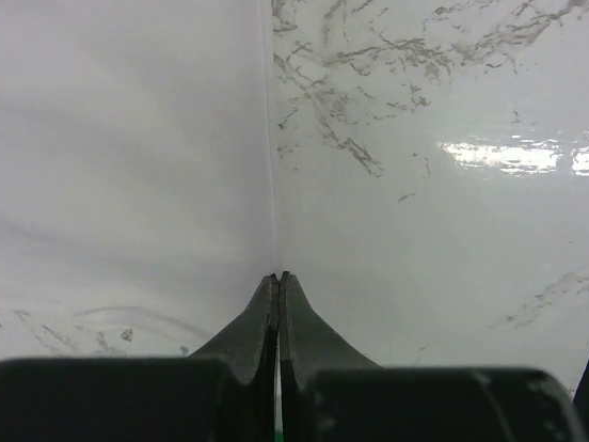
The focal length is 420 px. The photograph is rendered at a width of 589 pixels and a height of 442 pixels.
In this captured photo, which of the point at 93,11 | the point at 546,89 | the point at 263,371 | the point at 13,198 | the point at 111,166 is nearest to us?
the point at 263,371

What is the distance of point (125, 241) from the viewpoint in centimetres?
19.9

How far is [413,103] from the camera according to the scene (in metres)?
0.147

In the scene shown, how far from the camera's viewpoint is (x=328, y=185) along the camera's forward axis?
0.544 ft

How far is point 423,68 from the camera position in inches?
5.61

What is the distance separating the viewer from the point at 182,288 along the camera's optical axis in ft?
0.665

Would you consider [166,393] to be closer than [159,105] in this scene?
Yes

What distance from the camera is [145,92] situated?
166 millimetres

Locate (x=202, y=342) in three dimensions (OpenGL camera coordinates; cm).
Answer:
(-4.8, -6.3, -21.4)

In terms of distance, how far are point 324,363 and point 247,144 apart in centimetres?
11.2

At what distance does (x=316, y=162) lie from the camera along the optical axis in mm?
163

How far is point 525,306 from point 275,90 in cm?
13.0

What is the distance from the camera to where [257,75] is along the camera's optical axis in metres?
0.155

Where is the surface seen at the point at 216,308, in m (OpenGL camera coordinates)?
(-0.038, -0.043, -0.203)

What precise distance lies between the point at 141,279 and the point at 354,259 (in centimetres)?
10.7

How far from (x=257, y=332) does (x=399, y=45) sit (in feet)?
0.350

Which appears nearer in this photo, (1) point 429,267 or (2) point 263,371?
(2) point 263,371

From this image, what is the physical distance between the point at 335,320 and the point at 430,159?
83 millimetres

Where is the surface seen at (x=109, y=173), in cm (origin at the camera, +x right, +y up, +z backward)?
(-8.3, 2.1, -18.5)

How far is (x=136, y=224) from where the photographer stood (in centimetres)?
19.3

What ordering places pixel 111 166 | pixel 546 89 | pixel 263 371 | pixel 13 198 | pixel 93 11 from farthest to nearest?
pixel 13 198 > pixel 111 166 > pixel 93 11 > pixel 546 89 > pixel 263 371

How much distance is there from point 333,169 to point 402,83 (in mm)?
39

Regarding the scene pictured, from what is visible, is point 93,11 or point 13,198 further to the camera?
point 13,198
